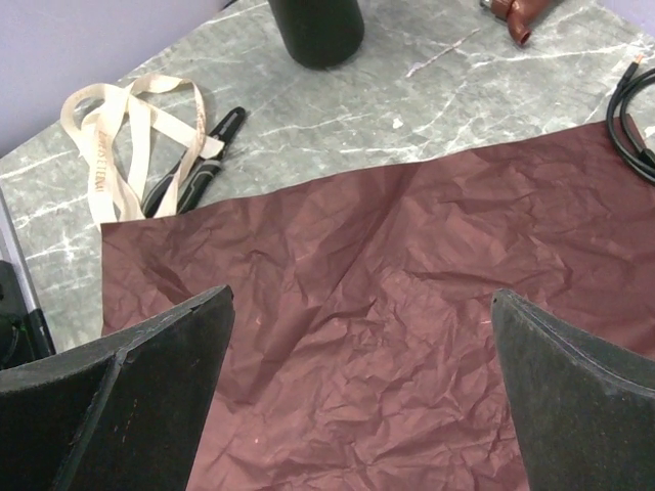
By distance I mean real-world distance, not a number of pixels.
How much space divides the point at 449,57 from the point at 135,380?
501 millimetres

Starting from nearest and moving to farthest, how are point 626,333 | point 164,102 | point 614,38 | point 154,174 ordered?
1. point 626,333
2. point 614,38
3. point 154,174
4. point 164,102

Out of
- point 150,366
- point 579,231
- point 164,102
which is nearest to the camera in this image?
point 150,366

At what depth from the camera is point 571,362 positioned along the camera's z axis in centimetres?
8.3

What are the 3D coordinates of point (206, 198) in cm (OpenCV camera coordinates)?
(-13.4, -5.2, 51.4)

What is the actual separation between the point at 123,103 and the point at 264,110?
192mm

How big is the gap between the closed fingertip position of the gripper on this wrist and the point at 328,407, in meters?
0.270

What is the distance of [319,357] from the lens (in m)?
0.406

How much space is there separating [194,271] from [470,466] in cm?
30.7

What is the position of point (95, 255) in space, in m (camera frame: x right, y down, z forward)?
(-0.258, 0.011, 0.528)

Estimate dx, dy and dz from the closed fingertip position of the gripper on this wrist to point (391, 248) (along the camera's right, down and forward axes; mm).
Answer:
(52, -16, 278)

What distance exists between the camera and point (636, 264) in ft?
1.169

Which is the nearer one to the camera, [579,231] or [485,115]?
[579,231]

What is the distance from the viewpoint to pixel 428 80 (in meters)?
0.491

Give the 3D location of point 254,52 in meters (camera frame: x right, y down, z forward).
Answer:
(-0.093, -0.249, 0.583)

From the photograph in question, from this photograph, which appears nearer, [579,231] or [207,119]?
[579,231]

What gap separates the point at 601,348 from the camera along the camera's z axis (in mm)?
86

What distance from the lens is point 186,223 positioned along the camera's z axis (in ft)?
1.552

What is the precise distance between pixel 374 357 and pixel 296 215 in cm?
15.7

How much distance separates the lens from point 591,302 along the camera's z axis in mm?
355

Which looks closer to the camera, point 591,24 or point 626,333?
point 626,333

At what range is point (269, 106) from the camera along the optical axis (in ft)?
1.771

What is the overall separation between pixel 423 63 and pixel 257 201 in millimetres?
248

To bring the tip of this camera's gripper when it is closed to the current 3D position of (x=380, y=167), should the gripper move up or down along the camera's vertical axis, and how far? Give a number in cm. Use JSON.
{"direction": "up", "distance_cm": 9.6}

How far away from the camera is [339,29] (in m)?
0.494

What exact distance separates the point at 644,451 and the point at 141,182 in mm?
565

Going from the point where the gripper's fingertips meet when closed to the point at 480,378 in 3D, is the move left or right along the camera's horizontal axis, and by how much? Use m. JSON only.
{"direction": "right", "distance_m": 0.117}
